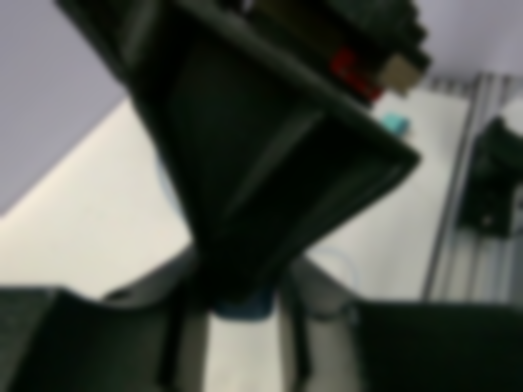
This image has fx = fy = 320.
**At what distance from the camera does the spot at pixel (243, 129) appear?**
7.9 cm

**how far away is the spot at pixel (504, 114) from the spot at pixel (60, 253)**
68.0 cm

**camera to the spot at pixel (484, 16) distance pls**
58.0 cm

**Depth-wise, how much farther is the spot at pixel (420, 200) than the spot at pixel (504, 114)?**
11.9 cm

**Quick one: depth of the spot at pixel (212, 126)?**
8.0 cm

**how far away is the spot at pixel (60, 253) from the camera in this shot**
52.8 cm

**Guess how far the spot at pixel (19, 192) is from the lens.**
60.0 cm

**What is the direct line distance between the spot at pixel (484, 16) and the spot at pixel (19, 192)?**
92.7 cm

